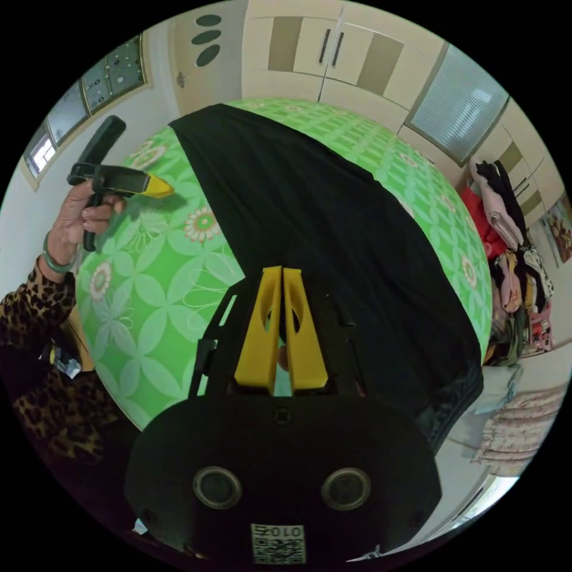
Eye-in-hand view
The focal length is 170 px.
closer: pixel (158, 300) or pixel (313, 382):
pixel (313, 382)
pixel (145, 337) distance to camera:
14.8 cm
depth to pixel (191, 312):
16.2 cm
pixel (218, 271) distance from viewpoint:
17.6 cm
